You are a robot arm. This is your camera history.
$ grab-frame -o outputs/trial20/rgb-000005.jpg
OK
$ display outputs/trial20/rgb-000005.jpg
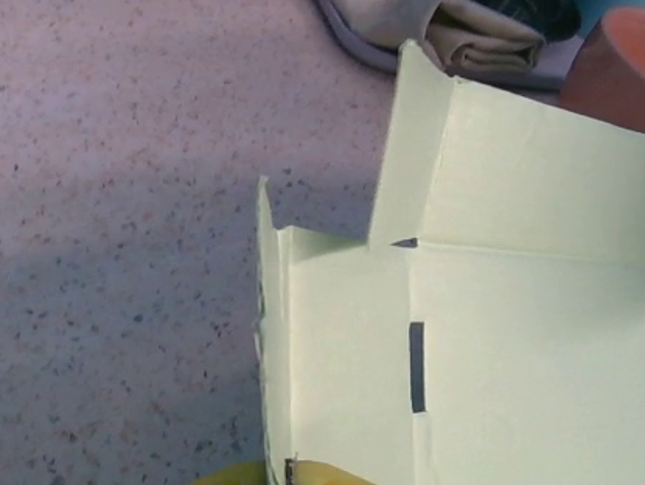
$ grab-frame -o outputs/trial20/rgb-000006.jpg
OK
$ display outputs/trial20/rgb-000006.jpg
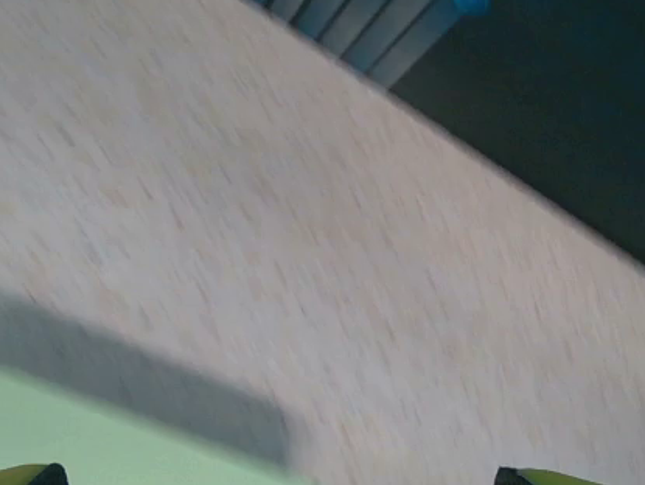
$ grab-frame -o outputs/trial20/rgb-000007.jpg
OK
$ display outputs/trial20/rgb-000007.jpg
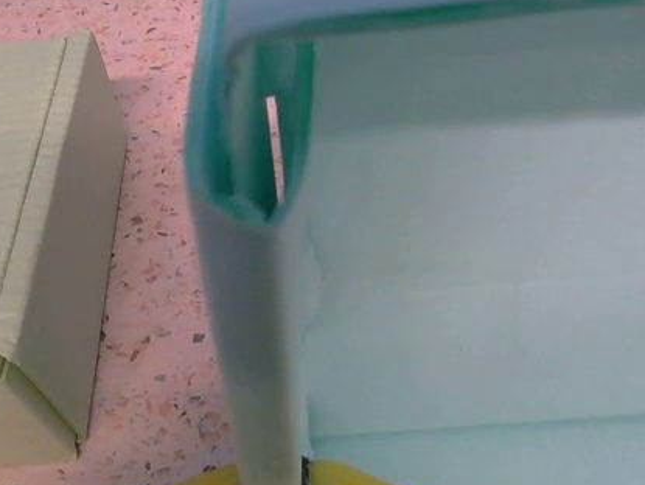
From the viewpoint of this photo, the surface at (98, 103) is 6.4 inches away.
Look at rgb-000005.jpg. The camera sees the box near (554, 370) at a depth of 6.7 inches.
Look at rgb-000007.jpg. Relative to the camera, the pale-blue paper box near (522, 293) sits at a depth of 4.1 inches.
